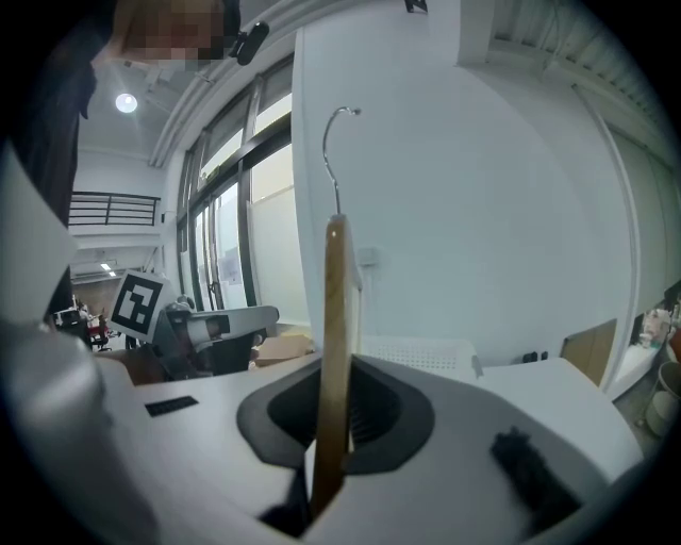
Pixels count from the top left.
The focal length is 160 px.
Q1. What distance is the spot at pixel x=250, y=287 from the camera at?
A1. Roughly 1.563 m

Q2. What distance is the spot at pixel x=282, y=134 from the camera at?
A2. Roughly 1.258 m

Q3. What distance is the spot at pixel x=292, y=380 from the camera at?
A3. Roughly 0.069 m

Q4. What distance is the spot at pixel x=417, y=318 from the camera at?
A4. Roughly 0.680 m

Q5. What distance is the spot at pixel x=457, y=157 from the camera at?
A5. Roughly 0.547 m

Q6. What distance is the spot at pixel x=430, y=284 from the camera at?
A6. Roughly 0.651 m

